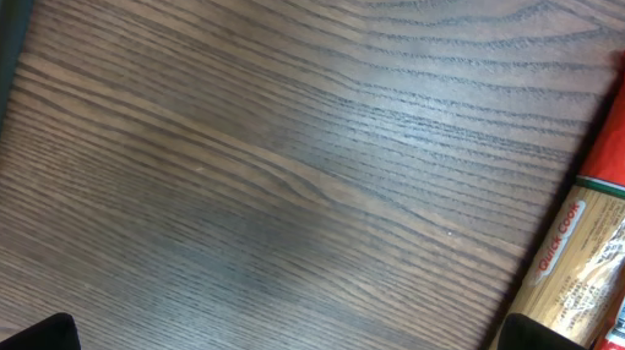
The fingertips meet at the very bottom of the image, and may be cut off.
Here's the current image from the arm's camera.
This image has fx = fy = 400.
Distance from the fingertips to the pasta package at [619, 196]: 195 millimeters.
